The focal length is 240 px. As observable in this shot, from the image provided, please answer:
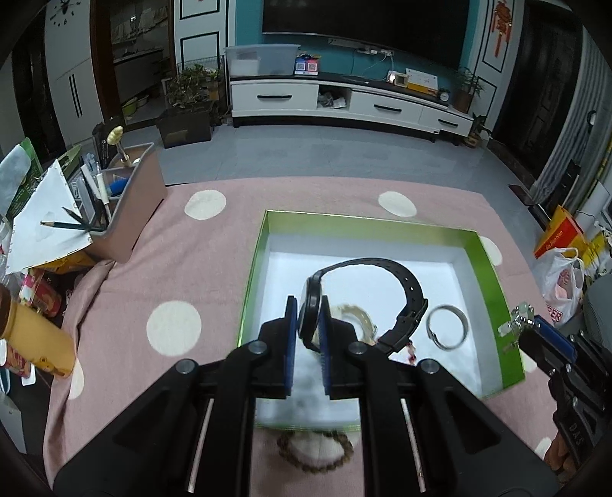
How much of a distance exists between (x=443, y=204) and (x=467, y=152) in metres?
2.06

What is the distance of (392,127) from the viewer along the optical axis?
1649mm

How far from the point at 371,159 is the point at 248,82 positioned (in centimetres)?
97.2

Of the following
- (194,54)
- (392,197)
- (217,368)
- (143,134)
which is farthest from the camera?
(143,134)

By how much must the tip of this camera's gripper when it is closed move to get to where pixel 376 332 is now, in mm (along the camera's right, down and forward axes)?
(78, 65, 108)

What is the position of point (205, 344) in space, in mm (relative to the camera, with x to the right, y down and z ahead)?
(-107, 109, 217)

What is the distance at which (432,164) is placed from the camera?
1461mm

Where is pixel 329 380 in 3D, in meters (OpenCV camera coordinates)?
(0.007, 0.044, 0.065)

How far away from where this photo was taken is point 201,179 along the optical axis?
1.14m

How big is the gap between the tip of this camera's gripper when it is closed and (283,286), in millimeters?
143

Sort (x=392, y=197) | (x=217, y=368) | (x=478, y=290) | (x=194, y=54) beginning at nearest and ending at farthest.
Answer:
1. (x=217, y=368)
2. (x=478, y=290)
3. (x=392, y=197)
4. (x=194, y=54)

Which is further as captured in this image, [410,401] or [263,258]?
[263,258]

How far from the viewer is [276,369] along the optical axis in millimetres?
71

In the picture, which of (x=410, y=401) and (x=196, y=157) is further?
(x=196, y=157)

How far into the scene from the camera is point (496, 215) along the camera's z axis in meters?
0.41

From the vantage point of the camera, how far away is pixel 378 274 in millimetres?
289

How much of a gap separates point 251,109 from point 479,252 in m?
1.64

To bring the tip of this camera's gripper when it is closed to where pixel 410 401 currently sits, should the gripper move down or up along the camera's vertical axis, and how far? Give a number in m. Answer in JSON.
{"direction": "down", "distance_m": 0.020}

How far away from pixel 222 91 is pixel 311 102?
0.68 metres

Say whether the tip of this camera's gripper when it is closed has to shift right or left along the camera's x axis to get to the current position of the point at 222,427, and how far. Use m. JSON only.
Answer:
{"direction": "left", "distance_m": 0.021}

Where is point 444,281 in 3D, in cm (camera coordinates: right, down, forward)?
(19.5, 5.5, 28.7)

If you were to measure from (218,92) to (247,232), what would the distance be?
1.63 meters

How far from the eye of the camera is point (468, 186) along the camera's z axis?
4.420ft

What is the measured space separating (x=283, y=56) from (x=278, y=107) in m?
0.39

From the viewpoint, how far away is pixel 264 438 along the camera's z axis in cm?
16.0

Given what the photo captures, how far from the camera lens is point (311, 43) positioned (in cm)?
130.5
